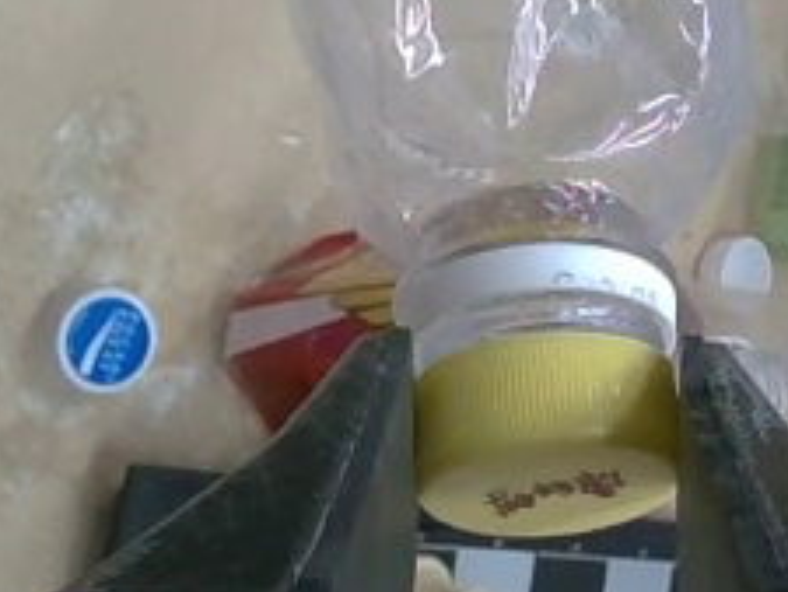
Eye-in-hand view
> Reading the image from right to left, which do you come to first, the blue cap seen at column 103, row 345 or the yellow cap seen at column 541, row 429?
The yellow cap.
> If the image is rotated 180 degrees, which side of the yellow cap seen at column 541, row 429 does the blue cap seen at column 103, row 345 end up on: left or right?
Right.
> If someone wrongly assumed the yellow cap seen at column 541, row 429 and the blue cap seen at column 103, row 345 were equally far from the camera, would they overestimate or underestimate how big the blue cap seen at column 103, row 345 is compared with the yellow cap seen at column 541, row 429?
Underestimate.
